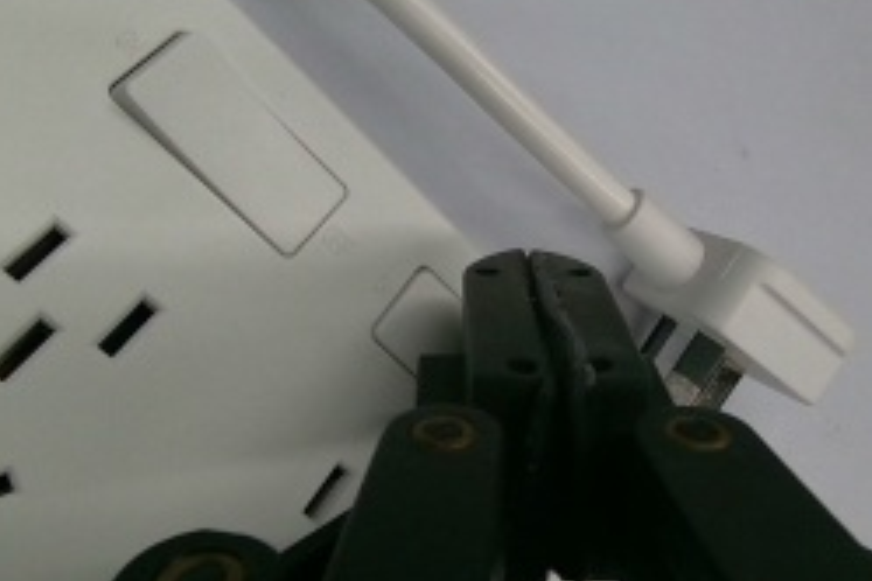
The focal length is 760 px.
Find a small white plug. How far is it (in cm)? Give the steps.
Location: (751, 306)
Edge pixels: (623, 223), (836, 371)
Size in the image = sqrt((836 - 623)^2 + (371 - 223)^2) = 259 px
True size ≈ 4.9 cm
Distance from the camera = focal length * true size / size in the image = 760 * 4.9 / 259 = 14.4 cm
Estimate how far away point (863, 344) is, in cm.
20.3
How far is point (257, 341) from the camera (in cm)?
9.5
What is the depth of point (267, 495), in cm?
9.2
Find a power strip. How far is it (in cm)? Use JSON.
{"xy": [75, 348], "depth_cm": 8.5}
